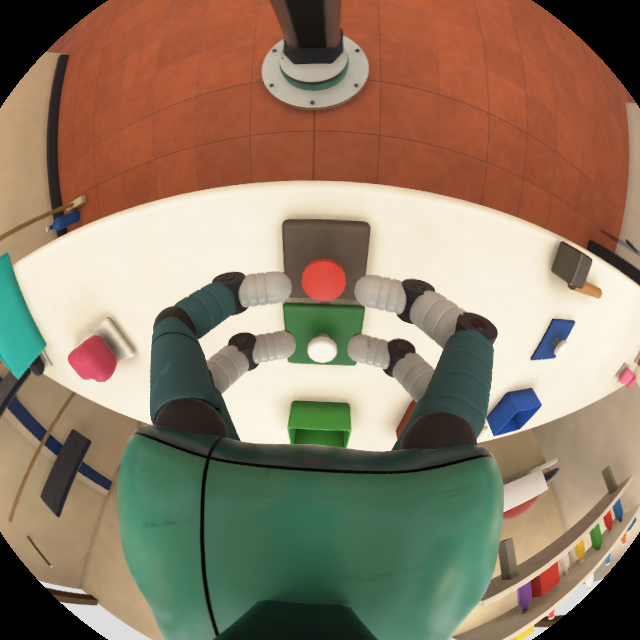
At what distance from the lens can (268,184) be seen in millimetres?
194

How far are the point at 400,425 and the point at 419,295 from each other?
38.6 cm

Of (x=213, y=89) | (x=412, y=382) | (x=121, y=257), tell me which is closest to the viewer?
(x=412, y=382)

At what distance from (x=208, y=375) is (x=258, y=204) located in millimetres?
195

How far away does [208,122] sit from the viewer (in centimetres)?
75.3

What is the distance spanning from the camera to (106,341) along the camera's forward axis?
0.305 m

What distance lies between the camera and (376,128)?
2.561 ft

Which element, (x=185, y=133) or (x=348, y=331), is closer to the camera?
(x=348, y=331)

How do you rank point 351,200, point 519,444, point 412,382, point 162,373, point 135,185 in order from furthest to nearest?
point 519,444, point 135,185, point 351,200, point 412,382, point 162,373

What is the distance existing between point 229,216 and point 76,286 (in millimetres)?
373

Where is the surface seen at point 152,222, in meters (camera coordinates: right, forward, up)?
(-0.200, 0.208, 0.116)

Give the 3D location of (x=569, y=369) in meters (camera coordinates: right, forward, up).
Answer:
(0.635, 0.330, -0.126)

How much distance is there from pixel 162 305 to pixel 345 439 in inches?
14.52

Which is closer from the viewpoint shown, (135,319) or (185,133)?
(135,319)

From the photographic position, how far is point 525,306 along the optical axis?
248mm

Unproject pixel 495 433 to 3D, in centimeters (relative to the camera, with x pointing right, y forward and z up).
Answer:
(38.7, 36.3, -25.0)

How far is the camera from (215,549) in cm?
1.7

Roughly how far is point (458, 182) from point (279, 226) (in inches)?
45.80

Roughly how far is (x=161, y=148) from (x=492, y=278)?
1505 mm

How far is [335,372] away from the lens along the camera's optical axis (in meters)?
0.329

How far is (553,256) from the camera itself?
19.8 centimetres

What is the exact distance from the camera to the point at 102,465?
128.1cm

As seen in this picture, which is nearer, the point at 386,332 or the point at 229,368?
the point at 229,368
